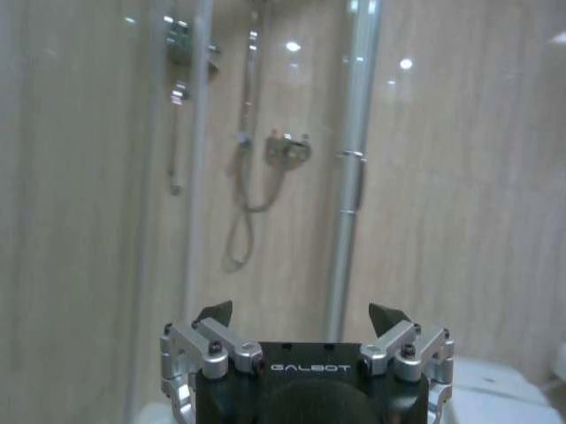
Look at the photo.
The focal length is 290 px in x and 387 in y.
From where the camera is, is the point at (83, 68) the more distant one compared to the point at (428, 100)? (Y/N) N
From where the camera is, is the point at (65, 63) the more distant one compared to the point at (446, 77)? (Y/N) N
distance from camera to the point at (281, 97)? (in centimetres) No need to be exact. 138
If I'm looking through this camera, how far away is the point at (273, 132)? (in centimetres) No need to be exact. 139
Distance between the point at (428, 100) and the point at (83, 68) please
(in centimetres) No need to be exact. 133
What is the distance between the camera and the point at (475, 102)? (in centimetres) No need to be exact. 134
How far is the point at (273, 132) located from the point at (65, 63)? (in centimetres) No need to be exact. 82
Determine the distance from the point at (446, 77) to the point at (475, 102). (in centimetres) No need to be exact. 16
